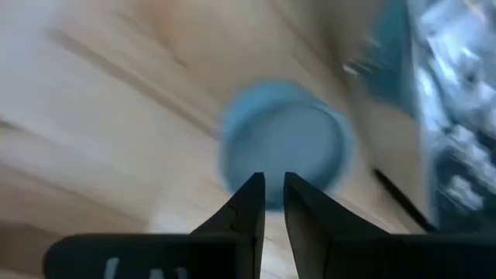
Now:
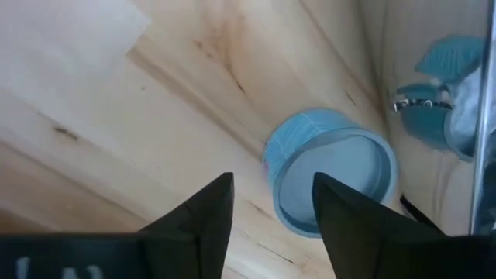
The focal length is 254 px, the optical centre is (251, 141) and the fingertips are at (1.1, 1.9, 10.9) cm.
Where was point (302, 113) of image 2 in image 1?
[250, 86]
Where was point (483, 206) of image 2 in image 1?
[437, 170]
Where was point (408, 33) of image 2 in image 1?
out of view
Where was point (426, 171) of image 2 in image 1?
[397, 138]
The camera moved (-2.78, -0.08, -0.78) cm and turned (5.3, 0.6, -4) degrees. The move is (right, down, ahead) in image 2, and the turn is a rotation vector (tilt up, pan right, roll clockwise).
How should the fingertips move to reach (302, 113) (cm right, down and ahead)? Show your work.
Same point in image 1: (250, 86)
Lens distortion: small
With the camera's turn undone = (250, 86) rotated by (-5.3, -0.6, 4) degrees = (250, 110)
Parallax in x = 250 - 302 = -52 px
Pixels from centre = 250 - 251 = -1 px
Depth = (focal length · move right - pixels from centre · move ahead) / parallax = (254 · (-2.78) - (-1) · (-0.78)) / (-52) = (-706.12 - 0.78) / (-52) = -706.9 / (-52) = 13.6 cm
Right of the camera = (x - centre x) · depth / focal length = (302 - 251) · 13.6 / 254 = 2.7 cm
Down from the camera = (y - centre y) · depth / focal length = (113 - 141) · 13.6 / 254 = -1.5 cm
From the fingertips = (right, down, depth) - fingertips = (2.7, -1.5, 13.6) - (1.1, 1.9, 10.9) = (1.6, -3.4, 2.7) cm
Between the fingers? no
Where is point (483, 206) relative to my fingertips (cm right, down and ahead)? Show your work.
Same point in image 1: (437, 170)
Lens distortion: small
With the camera's turn undone = (437, 170) rotated by (-5.3, -0.6, 4) degrees = (433, 207)
Parallax in x = 433 - 483 = -50 px
Pixels from centre = 433 - 251 = 182 px
Depth = (focal length · move right - pixels from centre · move ahead) / parallax = (254 · (-2.78) - 182 · (-0.78)) / (-50) = (-706.12 - (-141.96)) / (-50) = -564.16 / (-50) = 11.3 cm
Right of the camera ≈ 10.5 cm
Down from the camera ≈ 2.9 cm
From the fingertips = (right, down, depth) - fingertips = (10.5, 2.9, 11.3) - (1.1, 1.9, 10.9) = (9.4, 1.0, 0.4) cm
Between the fingers? no
